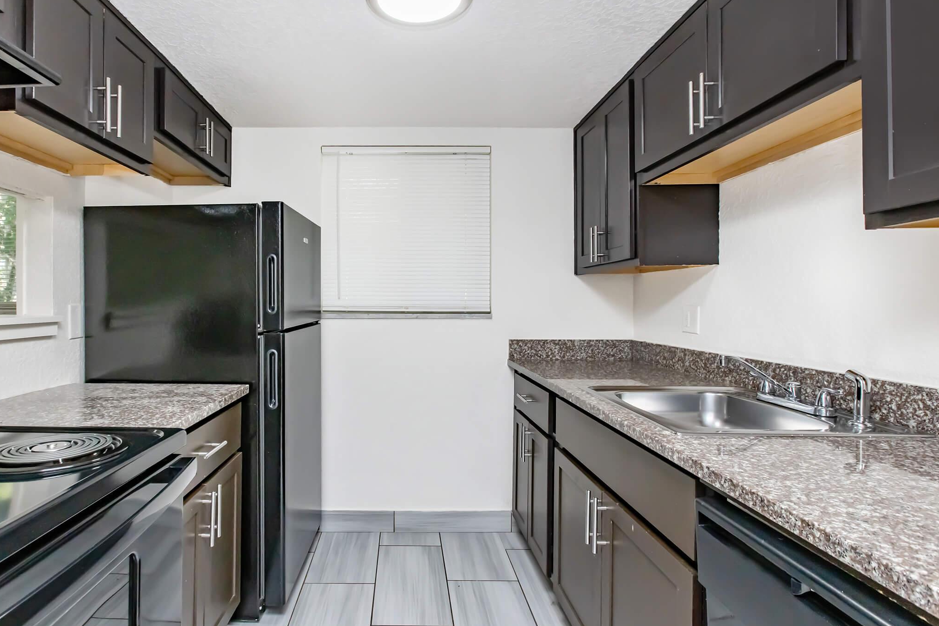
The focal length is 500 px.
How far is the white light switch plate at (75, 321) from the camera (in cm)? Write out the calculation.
Endpoints: (76, 303), (75, 339)
Actual size ~ 14.4 cm
Size in the image = sqrt((76 - 75)**2 + (339 - 303)**2) = 36 px
Depth = focal length * actual size / size in the image = 500 * 14.4 / 36 = 200.0 cm
